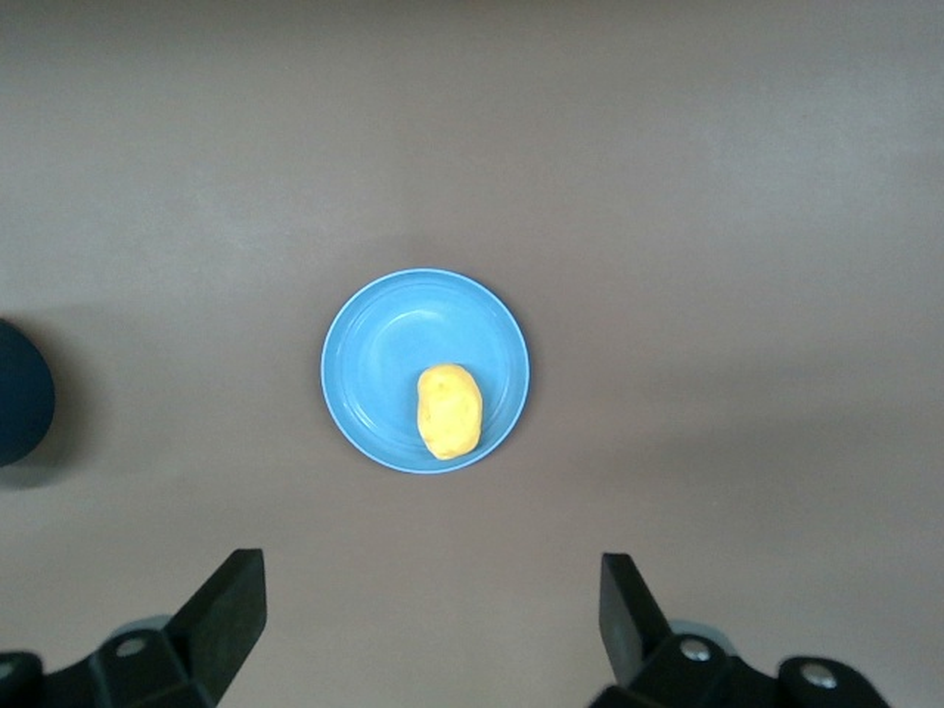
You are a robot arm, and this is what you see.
Q1. how much further forward from fingertips to the plate at (382,354)
A1. 403 millimeters

Q2. how much further forward from fingertips to the potato at (447,413)
A2. 358 millimeters

Q3. How far does the plate at (382,354) sit to either side of the jaws?
A3. left: 77 millimeters

Q4. Which vertical way does the arm shift, in its camera's picture, to aim straight at the plate at (382,354)?
A4. up

Q5. Is the gripper pointing at the potato at (447,413) tightly enough, meaning within 50 millimeters? (yes/no)
A5. yes

